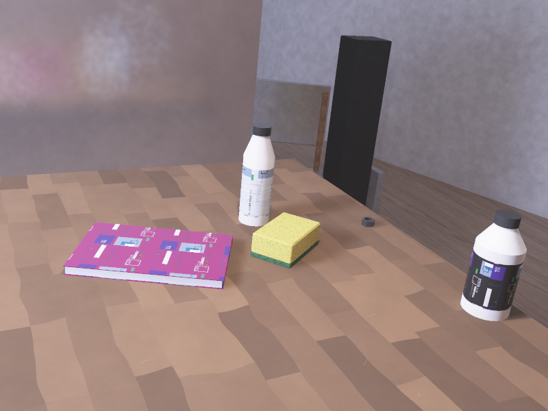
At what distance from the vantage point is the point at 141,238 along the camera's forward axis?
0.855 m

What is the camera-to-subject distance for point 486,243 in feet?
2.429

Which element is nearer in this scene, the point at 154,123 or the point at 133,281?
the point at 133,281

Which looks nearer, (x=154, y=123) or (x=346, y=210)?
(x=346, y=210)

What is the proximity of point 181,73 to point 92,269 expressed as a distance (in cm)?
72.6

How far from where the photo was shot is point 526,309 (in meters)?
2.710

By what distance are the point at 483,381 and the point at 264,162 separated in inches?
17.48

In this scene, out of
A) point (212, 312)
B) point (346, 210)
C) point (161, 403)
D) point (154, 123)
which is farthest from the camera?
point (154, 123)

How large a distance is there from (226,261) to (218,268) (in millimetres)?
25

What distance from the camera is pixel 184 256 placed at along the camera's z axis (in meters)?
0.817

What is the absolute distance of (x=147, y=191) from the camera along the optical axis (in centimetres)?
105.6

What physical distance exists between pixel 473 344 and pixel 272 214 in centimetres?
41.2

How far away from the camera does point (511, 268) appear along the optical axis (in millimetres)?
734

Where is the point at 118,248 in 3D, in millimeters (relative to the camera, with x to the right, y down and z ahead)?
(-210, 59, 819)

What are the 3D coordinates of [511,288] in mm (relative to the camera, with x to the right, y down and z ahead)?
(291, 102, 748)

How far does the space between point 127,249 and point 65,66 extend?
24.28 inches

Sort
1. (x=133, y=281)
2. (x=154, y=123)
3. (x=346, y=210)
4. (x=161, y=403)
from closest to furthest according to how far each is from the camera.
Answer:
(x=161, y=403), (x=133, y=281), (x=346, y=210), (x=154, y=123)

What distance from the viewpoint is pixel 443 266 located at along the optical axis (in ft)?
2.920

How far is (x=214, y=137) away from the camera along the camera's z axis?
4.863ft

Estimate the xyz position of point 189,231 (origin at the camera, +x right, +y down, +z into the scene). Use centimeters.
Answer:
(-12.4, 3.8, 89.2)

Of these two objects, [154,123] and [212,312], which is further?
[154,123]

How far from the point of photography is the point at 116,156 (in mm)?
1391

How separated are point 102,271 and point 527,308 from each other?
2.406 m
